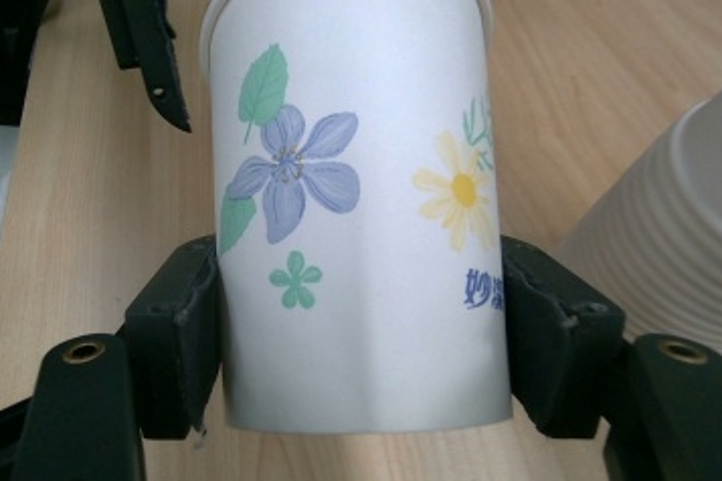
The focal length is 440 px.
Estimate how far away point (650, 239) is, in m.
0.140
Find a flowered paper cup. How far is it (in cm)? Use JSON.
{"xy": [358, 213], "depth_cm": 7.4}
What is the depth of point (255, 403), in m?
0.077
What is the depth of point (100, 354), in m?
0.066
